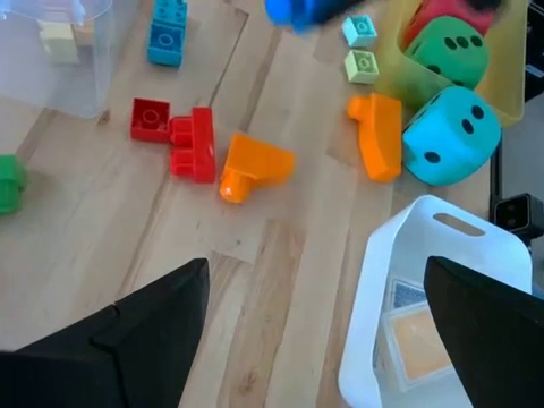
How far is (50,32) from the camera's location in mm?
334

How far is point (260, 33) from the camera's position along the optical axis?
0.430 m

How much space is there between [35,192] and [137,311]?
0.286m

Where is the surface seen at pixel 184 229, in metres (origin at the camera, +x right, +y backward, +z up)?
(-0.078, -0.330, -0.023)

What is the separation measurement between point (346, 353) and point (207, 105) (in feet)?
0.902

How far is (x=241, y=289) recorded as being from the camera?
32.8cm

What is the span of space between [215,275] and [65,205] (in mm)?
137

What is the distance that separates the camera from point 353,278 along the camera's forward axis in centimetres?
36.5

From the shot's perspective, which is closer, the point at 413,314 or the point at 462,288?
the point at 462,288

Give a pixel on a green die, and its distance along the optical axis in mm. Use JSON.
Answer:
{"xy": [451, 56], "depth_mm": 401}

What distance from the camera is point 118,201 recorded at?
1.053ft

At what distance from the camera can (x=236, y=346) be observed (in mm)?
311

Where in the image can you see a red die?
(436,11)

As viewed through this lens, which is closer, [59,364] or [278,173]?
[59,364]

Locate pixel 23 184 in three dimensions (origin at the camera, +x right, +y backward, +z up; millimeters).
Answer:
(-197, -297, 16)

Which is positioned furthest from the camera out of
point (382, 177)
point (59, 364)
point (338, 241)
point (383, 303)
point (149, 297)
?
point (382, 177)

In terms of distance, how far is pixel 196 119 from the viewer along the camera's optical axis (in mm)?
334

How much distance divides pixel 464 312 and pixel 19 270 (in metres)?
0.310

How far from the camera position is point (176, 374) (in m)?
0.084

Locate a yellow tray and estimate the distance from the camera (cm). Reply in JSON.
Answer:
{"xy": [510, 68], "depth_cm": 47.0}
